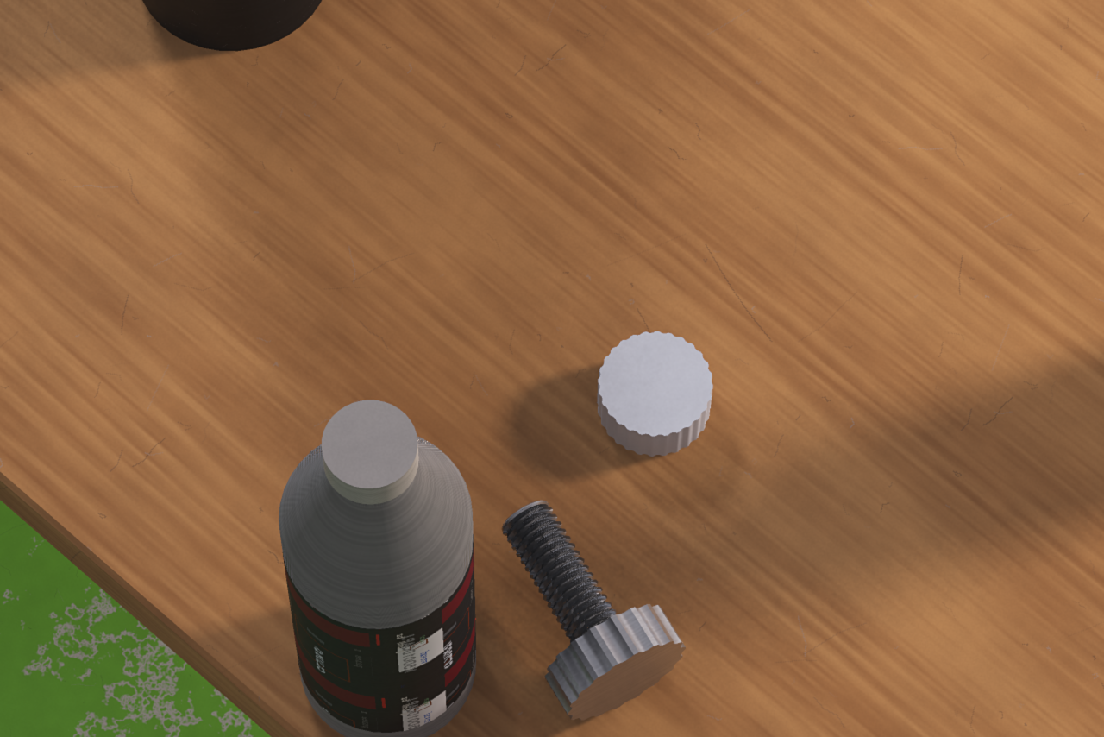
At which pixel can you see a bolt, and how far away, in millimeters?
(597,634), 1371 millimeters

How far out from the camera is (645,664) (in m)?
1.38

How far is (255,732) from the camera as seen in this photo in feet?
7.18

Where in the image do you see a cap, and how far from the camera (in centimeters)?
[655,393], 143.9 centimeters

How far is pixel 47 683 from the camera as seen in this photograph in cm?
219.9

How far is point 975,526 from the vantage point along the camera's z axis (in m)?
1.44

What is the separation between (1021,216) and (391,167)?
9.37 inches

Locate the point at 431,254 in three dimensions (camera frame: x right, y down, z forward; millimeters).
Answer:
(-45, -43, 1483)

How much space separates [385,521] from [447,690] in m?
0.14

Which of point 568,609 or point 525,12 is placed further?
point 525,12

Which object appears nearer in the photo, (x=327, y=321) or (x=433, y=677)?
(x=433, y=677)

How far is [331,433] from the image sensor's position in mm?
1236

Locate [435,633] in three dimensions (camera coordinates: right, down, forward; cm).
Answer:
(-3.9, 8.8, 131.8)

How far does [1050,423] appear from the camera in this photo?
145.7cm

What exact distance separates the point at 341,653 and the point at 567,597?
10.4 cm

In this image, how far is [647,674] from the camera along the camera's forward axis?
139.5 cm

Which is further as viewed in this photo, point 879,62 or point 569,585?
point 879,62

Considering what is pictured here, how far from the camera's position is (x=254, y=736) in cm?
218.7

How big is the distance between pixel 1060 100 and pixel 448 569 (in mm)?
364
